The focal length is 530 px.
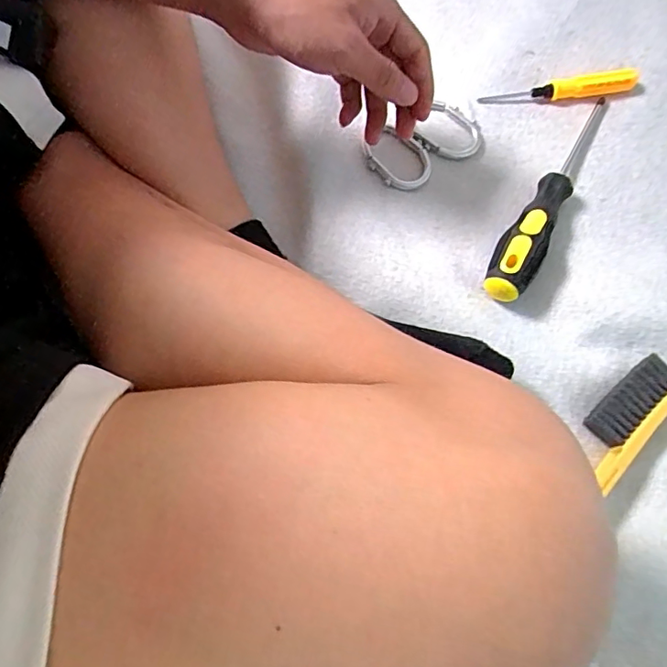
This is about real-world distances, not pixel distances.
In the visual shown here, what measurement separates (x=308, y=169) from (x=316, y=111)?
0.049m

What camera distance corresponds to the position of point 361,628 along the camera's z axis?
0.454ft

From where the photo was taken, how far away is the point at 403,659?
0.138m

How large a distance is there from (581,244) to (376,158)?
0.166 meters

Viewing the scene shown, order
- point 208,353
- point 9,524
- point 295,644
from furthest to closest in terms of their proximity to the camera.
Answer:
point 208,353, point 9,524, point 295,644

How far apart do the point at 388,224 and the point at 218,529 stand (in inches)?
11.18

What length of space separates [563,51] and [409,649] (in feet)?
1.613

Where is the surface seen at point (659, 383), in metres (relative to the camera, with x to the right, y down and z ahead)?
(0.208, 0.032, 0.338)

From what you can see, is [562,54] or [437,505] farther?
[562,54]

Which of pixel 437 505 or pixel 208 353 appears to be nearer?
pixel 437 505

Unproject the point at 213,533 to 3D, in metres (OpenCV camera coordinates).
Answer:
(-0.035, 0.058, 0.153)

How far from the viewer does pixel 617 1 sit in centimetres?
47.8

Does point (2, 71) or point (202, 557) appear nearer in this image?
point (202, 557)

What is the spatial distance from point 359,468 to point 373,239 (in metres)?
0.251

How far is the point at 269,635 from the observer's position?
0.143 m

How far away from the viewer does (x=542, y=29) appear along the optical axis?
461mm

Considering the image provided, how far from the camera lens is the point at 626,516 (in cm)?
32.5

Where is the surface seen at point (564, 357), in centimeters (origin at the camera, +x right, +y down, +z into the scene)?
(15.6, 1.6, 35.7)

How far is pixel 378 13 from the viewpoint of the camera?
32.1 centimetres

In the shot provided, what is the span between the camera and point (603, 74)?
427mm

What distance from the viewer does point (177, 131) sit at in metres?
0.367

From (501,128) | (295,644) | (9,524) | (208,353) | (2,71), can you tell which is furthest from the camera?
(501,128)

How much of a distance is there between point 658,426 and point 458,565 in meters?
0.260
